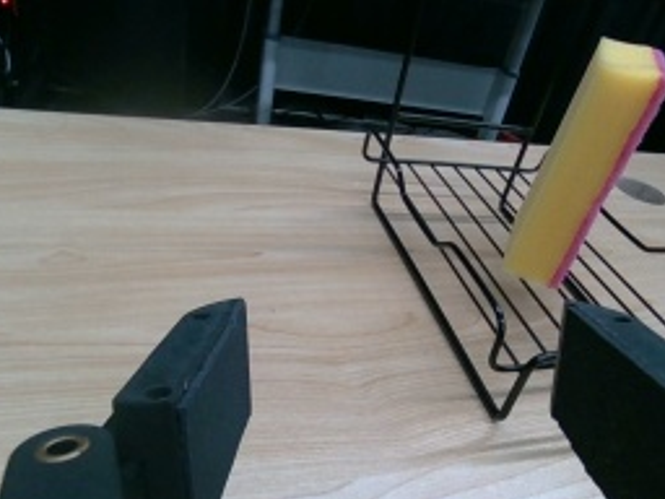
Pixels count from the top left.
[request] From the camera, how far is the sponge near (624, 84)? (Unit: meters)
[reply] 0.230 meters
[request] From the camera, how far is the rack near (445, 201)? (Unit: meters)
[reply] 0.419 meters
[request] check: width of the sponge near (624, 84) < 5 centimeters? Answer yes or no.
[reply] Yes
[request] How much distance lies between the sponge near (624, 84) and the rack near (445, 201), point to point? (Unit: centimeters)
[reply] 19.4 centimeters
